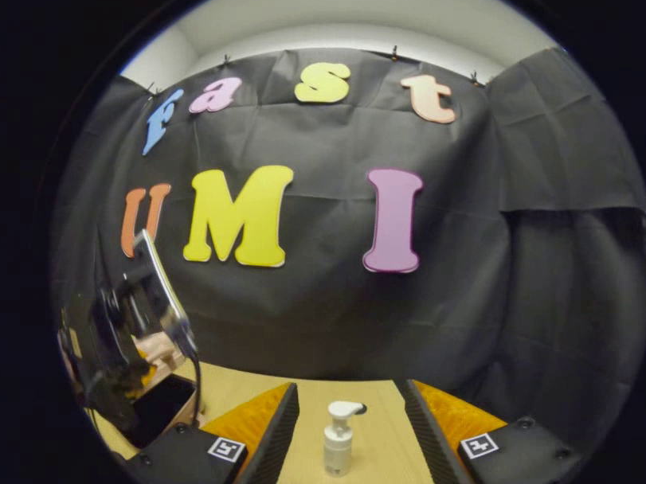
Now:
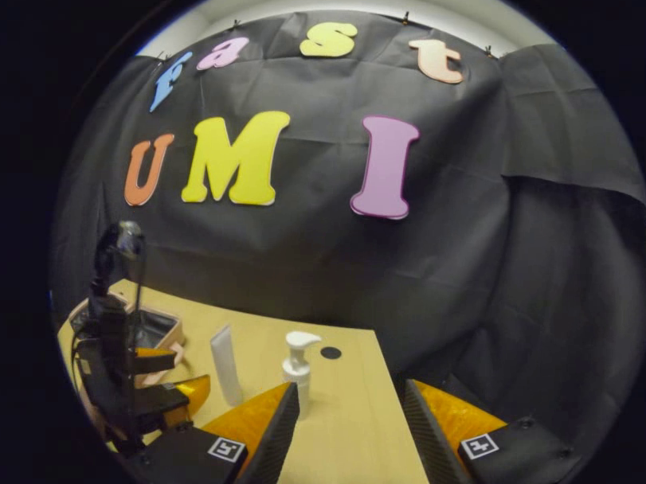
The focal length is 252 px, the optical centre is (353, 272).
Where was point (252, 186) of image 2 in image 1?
[259, 247]
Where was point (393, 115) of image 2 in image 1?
[395, 165]
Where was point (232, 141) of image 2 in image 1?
[233, 197]
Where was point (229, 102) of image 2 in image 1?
[226, 153]
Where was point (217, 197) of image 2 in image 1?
[223, 257]
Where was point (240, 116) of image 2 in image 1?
[239, 170]
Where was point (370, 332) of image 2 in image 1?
[389, 382]
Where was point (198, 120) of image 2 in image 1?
[195, 171]
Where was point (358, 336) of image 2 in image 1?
[379, 387]
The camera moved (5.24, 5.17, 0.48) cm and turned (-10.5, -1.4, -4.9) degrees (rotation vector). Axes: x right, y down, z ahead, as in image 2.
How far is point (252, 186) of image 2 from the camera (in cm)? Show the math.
Same point in image 1: (259, 247)
Lens distortion: too large to triangulate
Depth by eye ≈ 61.1 cm
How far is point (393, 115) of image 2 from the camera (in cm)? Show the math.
Same point in image 1: (395, 165)
Lens distortion: too large to triangulate
Depth by eye ≈ 59.2 cm
